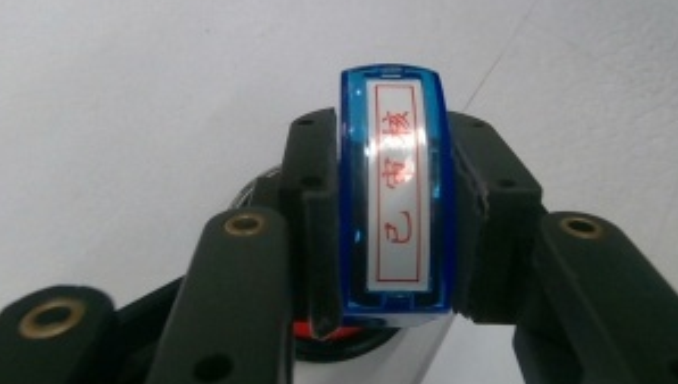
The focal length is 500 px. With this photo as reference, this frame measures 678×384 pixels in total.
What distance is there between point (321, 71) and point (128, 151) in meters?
0.081

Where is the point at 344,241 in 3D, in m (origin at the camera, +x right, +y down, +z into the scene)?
(0.001, 0.010, 0.099)

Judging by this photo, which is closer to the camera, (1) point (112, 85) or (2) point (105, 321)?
(2) point (105, 321)

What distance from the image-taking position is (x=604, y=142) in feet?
0.672

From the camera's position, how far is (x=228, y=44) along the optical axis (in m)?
0.204

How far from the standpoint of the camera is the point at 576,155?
201 mm

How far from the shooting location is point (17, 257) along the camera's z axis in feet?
0.531

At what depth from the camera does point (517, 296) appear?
0.089 m

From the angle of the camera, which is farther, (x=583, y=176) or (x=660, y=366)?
(x=583, y=176)

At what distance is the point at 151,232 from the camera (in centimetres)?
17.0

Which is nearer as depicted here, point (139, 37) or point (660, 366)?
point (660, 366)

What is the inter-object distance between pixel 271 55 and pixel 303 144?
0.378 feet

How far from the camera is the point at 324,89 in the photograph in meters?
0.200

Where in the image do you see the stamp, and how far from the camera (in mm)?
[394,194], 99 mm

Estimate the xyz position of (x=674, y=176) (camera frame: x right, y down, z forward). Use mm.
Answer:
(141, -7, 202)

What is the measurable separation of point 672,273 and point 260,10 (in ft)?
0.646

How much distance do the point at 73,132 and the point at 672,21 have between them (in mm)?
274

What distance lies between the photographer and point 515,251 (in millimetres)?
87
